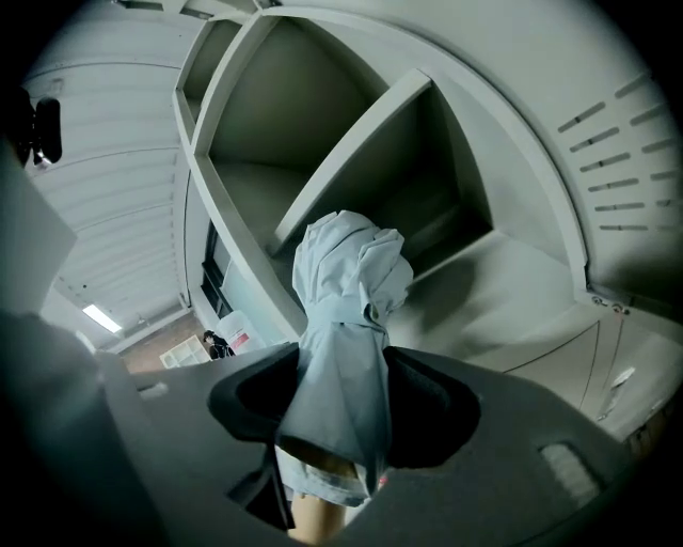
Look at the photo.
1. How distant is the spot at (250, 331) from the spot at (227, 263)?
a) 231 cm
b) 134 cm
b) 134 cm
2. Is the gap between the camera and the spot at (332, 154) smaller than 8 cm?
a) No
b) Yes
a) No
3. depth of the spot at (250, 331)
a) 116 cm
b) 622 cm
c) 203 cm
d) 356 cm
a) 116 cm
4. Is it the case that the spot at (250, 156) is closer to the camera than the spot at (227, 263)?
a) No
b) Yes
b) Yes
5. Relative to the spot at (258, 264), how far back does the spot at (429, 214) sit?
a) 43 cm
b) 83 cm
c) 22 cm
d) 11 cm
c) 22 cm
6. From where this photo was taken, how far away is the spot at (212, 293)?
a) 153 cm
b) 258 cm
b) 258 cm
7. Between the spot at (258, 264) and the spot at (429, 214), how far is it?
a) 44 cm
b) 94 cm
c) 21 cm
a) 44 cm
